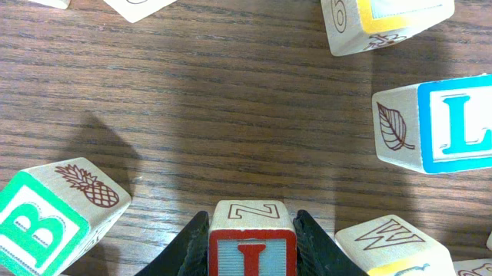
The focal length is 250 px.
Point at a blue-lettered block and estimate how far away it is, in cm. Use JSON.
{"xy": [433, 115], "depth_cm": 7.9}
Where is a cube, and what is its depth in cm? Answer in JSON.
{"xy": [390, 248], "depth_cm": 8.9}
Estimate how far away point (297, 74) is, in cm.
10.8
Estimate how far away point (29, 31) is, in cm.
10.6
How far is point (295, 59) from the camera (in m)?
0.107
